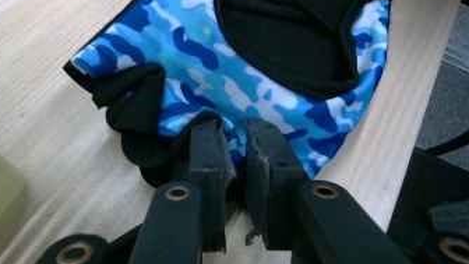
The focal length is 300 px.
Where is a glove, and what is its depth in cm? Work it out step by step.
Position in the image: (247, 39)
Edges: (66, 71), (381, 71)
Apparent size = 381 − 66 = 315 px
True size ≈ 9.9 cm
Depth = focal length × true size ÷ apparent size = 300 × 9.9 ÷ 315 = 9.4 cm
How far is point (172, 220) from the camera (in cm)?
5.9
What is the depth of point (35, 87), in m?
0.127
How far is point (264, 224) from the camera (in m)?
0.075
